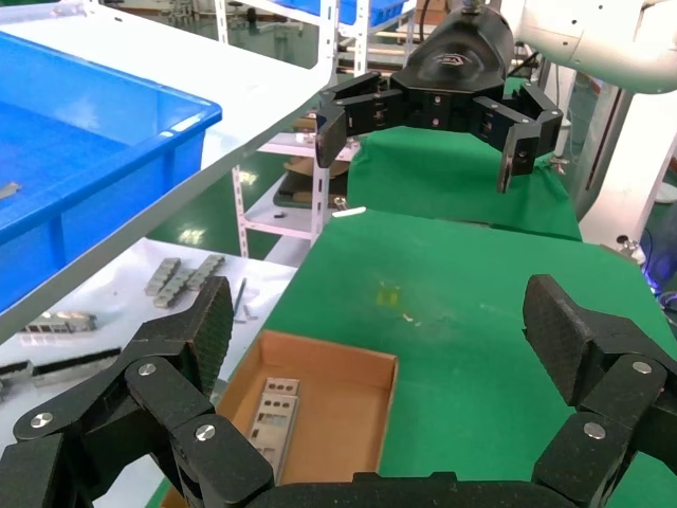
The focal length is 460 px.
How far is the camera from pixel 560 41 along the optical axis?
1.692 ft

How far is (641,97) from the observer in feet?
5.224

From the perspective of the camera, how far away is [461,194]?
1.419 meters

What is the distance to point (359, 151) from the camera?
4.785 ft

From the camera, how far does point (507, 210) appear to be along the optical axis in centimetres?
140.8

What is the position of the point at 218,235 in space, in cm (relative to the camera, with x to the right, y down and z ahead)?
(-58.8, -9.0, 226.8)

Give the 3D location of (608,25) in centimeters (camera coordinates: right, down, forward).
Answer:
(29.5, -24.9, 49.7)

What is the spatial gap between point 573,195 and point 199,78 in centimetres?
169.6

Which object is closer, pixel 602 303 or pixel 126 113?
pixel 126 113

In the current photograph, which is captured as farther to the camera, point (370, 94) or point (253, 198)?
point (253, 198)

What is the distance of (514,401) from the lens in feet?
1.897

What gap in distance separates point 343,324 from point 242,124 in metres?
0.316

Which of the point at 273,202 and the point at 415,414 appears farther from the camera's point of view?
the point at 273,202

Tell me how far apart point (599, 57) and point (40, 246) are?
1.873 feet

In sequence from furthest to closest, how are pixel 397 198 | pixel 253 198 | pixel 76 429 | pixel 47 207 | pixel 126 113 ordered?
1. pixel 253 198
2. pixel 397 198
3. pixel 126 113
4. pixel 47 207
5. pixel 76 429

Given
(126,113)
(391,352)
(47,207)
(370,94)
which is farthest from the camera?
(391,352)

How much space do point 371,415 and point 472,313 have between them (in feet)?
0.849

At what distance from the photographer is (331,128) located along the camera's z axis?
0.898 ft

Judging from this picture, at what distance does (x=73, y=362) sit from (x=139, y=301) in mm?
187

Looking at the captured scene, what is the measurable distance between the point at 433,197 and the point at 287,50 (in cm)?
321.2

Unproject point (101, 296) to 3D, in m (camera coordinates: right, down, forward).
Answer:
(-0.458, 0.083, 0.890)

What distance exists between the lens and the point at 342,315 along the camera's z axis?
2.310ft

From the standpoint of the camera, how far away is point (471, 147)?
4.496ft
